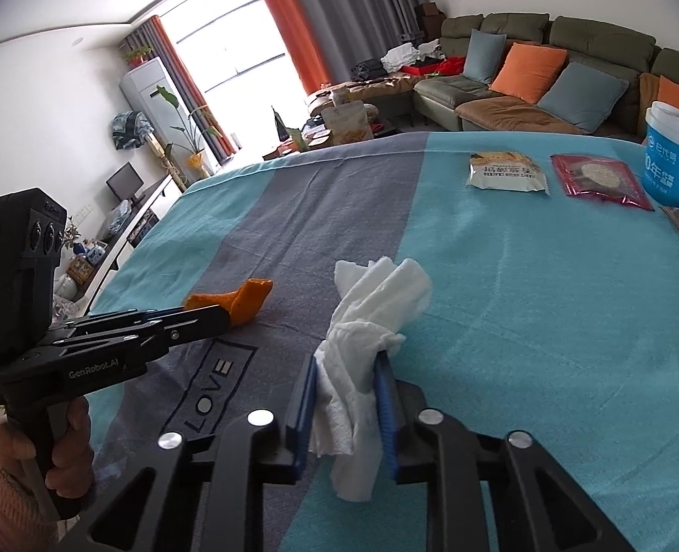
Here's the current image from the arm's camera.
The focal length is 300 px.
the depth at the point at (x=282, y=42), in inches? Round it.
99
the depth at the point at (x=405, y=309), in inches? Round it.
5
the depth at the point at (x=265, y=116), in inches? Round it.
129
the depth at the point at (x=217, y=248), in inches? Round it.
10
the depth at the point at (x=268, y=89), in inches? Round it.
120
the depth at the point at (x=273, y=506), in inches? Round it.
4
